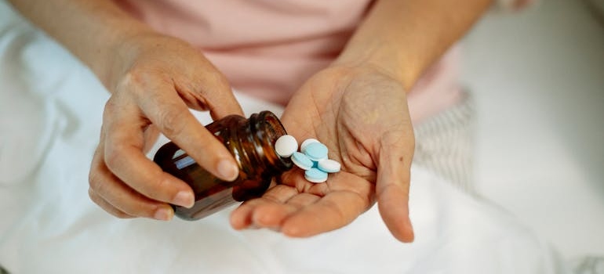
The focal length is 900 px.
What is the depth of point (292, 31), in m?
0.736
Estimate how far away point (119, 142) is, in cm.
54.4
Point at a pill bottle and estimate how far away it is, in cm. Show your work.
Position in the image: (246, 155)
Endpoints: (172, 205), (284, 131)
Size in pixels = sqrt((284 - 172)^2 + (205 - 131)^2) = 134 px
Actual size: about 8.2 cm
Depth = focal length * actual size / size in pixels = 900 * 8.2 / 134 = 55.1 cm
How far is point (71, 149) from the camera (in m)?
0.679
